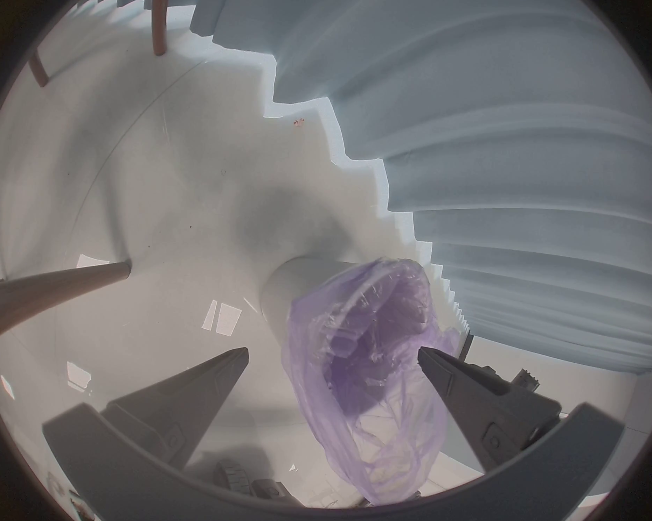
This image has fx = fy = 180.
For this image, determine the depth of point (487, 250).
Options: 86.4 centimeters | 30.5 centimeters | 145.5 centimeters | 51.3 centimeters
51.3 centimeters
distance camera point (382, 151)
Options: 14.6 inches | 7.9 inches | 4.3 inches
14.6 inches
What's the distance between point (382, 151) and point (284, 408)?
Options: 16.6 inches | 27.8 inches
27.8 inches
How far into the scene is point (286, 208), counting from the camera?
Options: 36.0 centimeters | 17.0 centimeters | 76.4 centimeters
36.0 centimeters
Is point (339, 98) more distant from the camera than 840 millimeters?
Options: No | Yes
No
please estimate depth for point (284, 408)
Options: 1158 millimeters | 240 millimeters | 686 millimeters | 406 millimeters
406 millimeters
